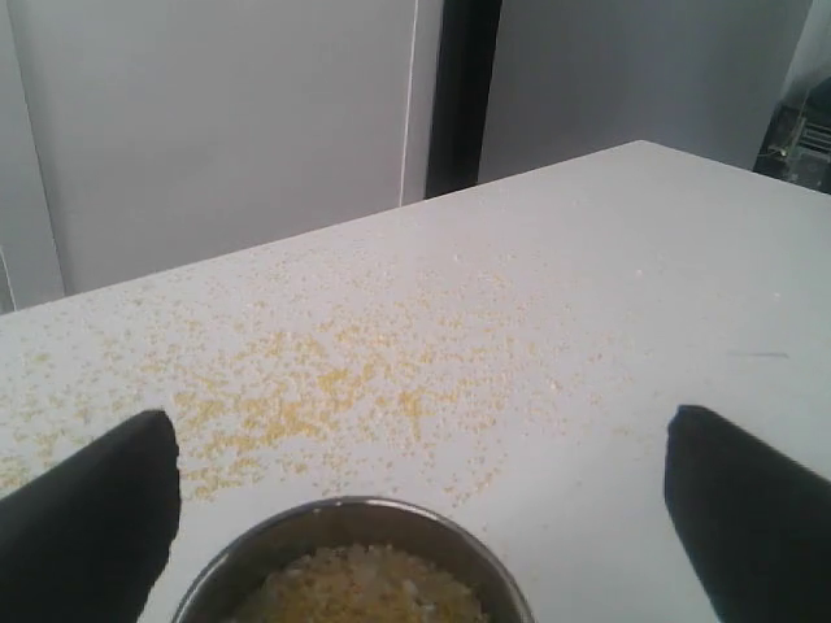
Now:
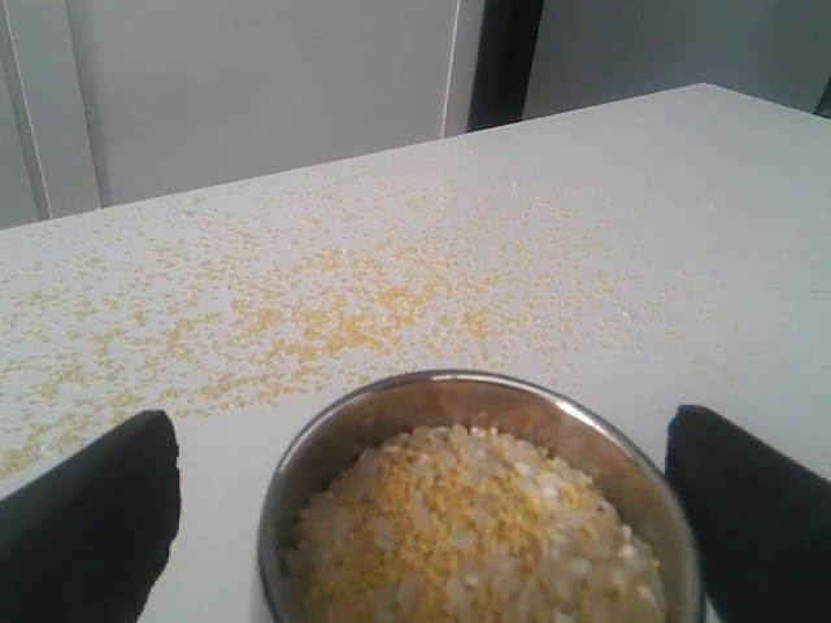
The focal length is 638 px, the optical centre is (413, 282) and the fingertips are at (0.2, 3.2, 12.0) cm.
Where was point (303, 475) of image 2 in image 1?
[208, 606]
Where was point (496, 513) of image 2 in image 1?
out of view
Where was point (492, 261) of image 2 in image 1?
[431, 337]
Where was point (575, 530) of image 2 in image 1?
out of view
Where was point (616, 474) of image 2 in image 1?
[489, 587]
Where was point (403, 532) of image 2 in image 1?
out of view
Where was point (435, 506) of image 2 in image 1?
out of view
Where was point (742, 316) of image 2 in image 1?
[660, 382]
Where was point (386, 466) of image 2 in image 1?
[285, 592]
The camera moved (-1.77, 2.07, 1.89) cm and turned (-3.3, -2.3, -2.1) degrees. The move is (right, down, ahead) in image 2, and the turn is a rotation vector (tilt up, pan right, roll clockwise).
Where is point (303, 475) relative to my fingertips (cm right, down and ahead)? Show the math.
Same point in image 1: (208, 606)
Lens distortion: small
Corrected for the turn = (208, 606) rotated by (3.3, 2.3, 2.1) degrees = (230, 551)
Parallax in y = 551 - 475 = 76 px
Pixels from centre = 551 - 282 = 269 px
Depth = (focal length * move down - pixels from centre * move ahead) / parallax = (638 * 2.07 - 269 * 1.89) / 76 = (1320.66 - 508.41) / 76 = 812.25 / 76 = 10.7 cm
Right of the camera = (x - centre x) * depth / focal length = (303 - 413) * 10.7 / 638 = -1.8 cm
Down from the camera = (y - centre y) * depth / focal length = (475 - 282) * 10.7 / 638 = 3.2 cm
Offset = (right, down, depth) - fingertips = (-1.8, 3.2, 10.7) - (0.2, 3.2, 12.0) = (-2.0, 0.0, -1.3) cm
Between the fingers? maybe
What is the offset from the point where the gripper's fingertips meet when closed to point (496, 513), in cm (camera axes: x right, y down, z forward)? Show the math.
Same point in image 1: out of view, so can't triangulate
Depth by eye ~ 10.8 cm
Right of the camera = (x - centre x) * depth / focal length = (496 - 413) * 10.8 / 638 = 1.4 cm
Down from the camera = (y - centre y) * depth / focal length = (513 - 282) * 10.8 / 638 = 3.9 cm
Offset = (right, down, depth) - fingertips = (1.4, 3.9, 10.8) - (0.2, 3.2, 12.0) = (1.2, 0.7, -1.2) cm
Between the fingers? yes
